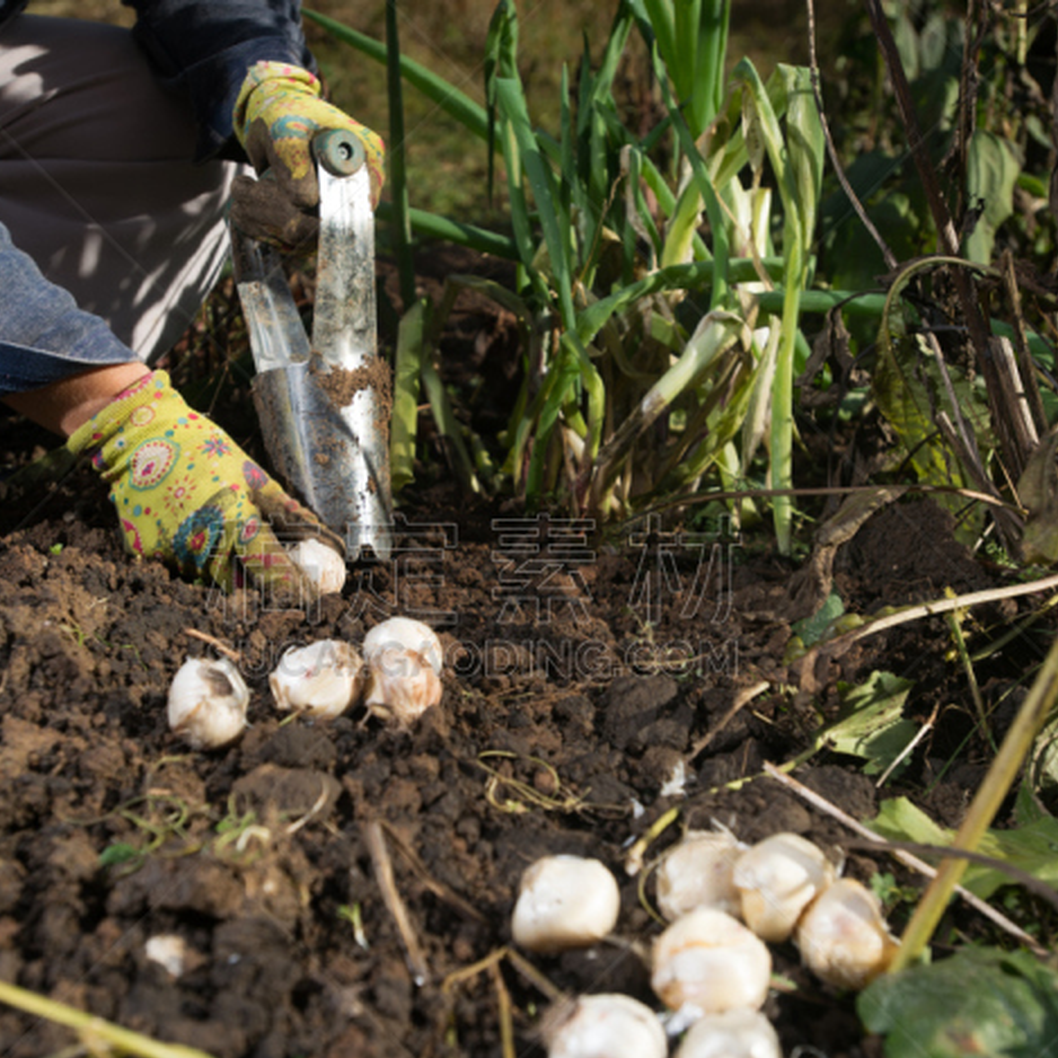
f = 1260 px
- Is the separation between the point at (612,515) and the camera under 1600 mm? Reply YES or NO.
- YES
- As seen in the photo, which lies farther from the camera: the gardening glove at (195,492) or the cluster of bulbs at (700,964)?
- The gardening glove
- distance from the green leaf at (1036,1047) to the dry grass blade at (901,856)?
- 114 mm
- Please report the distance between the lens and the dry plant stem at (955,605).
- 635 mm
